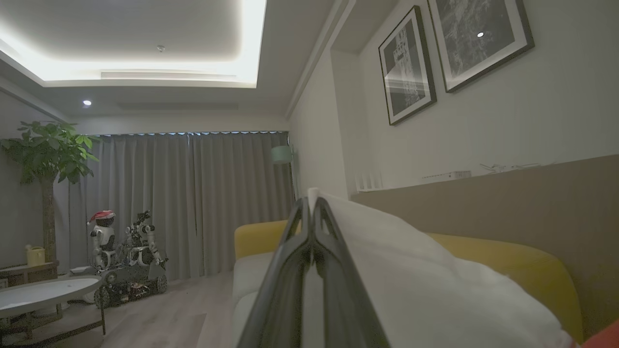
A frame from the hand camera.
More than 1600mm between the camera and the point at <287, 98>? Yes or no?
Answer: Yes
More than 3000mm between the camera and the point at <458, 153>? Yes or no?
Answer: No
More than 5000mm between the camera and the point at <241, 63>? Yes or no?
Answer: No
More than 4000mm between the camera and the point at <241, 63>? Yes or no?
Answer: No
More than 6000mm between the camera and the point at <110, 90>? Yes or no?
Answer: No
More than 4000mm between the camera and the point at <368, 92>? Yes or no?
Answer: No
